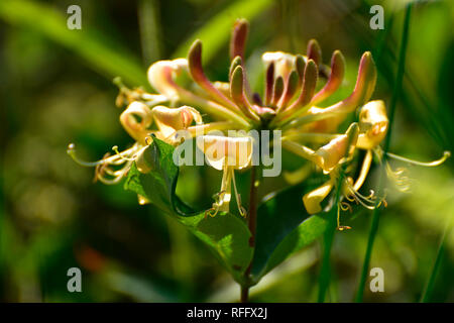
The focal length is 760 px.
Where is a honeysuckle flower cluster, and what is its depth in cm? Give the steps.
Position in the image: (258, 111)
Edge pixels: (71, 144), (446, 153)
Span in the image = sqrt((446 - 71)^2 + (153 - 144)^2) = 375 px
Physical span: about 7.2 cm
Depth = focal length * physical span / span in the image = 760 * 7.2 / 375 = 14.6 cm
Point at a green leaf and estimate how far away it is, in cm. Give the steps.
Position in the image: (202, 226)
Edge pixels: (134, 164), (247, 264)
Span in the image = sqrt((247 - 134)^2 + (264 - 164)^2) = 151 px
Physical span: about 2.7 cm
Depth = focal length * physical span / span in the image = 760 * 2.7 / 151 = 13.6 cm
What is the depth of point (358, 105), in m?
0.145
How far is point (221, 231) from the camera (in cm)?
13.6
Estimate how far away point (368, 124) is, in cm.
14.1
